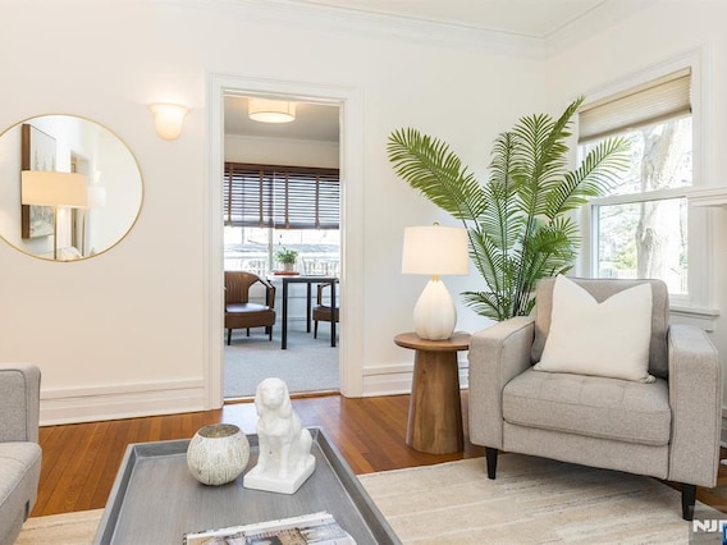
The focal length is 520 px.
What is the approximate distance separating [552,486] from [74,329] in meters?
2.70

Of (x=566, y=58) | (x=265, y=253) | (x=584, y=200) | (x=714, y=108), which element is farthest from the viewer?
(x=265, y=253)

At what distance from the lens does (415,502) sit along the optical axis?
2054 mm

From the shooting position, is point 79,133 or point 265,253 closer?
point 79,133

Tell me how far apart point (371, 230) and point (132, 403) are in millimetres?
1882

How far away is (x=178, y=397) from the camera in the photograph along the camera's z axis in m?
3.22

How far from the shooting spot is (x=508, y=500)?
207cm

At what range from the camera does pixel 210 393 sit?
10.7 ft

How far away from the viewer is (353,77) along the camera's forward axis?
353cm

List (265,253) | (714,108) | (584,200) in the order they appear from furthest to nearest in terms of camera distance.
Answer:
(265,253) → (584,200) → (714,108)

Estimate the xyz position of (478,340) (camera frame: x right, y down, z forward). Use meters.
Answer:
(0.50, 0.30, 2.25)

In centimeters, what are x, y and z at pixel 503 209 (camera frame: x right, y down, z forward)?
(91, -41, 337)

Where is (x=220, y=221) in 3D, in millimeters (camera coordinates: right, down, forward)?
(-910, -322, 3291)

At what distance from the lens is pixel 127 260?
3110 mm

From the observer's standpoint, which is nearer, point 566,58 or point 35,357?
point 35,357

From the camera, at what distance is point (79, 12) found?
2.98 meters

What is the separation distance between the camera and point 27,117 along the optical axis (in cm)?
291

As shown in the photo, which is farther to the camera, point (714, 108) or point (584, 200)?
point (584, 200)

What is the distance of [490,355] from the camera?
221 cm

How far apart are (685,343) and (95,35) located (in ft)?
11.2

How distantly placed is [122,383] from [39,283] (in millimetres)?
748

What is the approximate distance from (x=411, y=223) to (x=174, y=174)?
1613mm

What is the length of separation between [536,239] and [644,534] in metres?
1.79
